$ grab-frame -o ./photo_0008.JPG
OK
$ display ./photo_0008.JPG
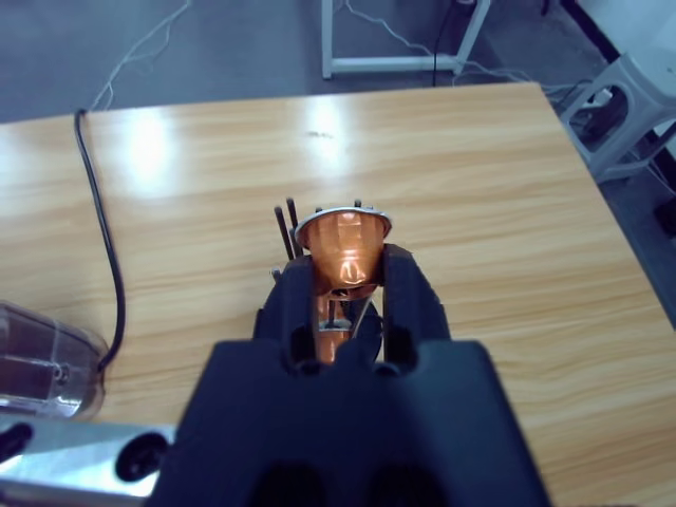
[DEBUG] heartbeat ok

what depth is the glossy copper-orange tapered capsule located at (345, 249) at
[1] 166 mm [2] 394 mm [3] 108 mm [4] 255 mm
3
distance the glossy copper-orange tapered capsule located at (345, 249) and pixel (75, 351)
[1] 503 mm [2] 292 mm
2
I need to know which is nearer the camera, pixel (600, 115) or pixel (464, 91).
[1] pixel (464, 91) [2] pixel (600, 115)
1
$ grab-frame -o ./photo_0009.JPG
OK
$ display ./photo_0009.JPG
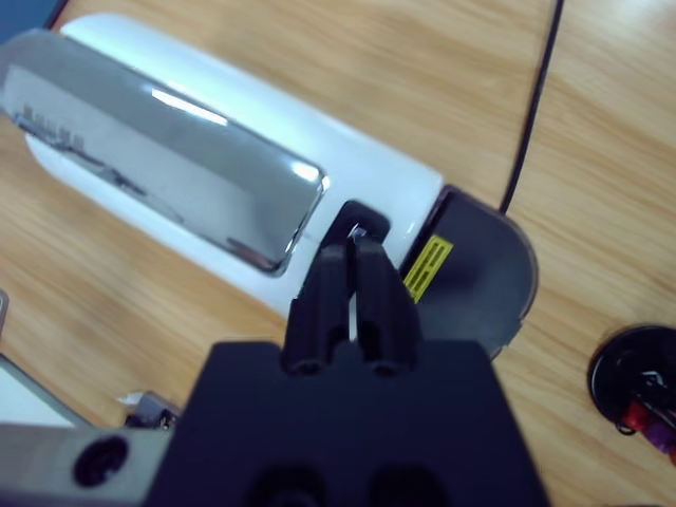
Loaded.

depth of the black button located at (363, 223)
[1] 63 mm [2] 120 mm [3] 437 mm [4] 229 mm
2
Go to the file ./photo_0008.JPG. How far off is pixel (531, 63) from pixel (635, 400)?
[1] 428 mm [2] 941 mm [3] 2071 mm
3
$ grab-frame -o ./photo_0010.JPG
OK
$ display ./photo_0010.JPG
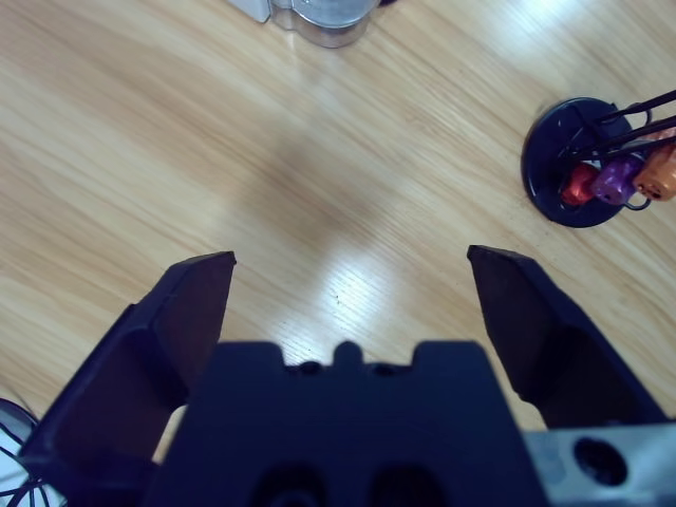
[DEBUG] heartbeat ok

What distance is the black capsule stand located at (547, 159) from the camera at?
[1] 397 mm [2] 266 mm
2
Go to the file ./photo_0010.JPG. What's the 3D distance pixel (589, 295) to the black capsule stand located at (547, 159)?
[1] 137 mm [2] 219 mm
1
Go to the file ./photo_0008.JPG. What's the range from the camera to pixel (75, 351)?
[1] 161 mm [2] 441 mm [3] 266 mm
3
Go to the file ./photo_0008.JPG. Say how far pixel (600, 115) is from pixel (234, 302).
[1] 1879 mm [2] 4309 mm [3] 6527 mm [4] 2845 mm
1
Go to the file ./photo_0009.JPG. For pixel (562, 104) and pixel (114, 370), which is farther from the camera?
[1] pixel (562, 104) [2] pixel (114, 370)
2
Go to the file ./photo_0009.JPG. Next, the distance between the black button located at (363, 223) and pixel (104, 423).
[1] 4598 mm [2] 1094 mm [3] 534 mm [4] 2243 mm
3
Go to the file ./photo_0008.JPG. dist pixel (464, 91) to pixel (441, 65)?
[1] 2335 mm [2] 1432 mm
2
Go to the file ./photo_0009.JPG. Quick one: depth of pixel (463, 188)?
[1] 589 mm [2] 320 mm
2
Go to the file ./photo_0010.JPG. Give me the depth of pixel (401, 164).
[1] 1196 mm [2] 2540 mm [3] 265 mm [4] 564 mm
3
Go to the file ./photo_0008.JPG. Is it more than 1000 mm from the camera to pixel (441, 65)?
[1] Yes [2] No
1
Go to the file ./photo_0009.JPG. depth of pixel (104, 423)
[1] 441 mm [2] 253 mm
1
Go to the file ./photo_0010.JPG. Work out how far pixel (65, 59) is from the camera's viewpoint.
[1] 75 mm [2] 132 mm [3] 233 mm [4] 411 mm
3
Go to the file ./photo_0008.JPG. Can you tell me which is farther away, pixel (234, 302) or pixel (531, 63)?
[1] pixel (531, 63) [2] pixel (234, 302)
1
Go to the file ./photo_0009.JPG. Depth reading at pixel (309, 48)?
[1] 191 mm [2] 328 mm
2
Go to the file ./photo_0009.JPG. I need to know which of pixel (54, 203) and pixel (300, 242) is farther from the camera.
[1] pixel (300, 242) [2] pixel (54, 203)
2
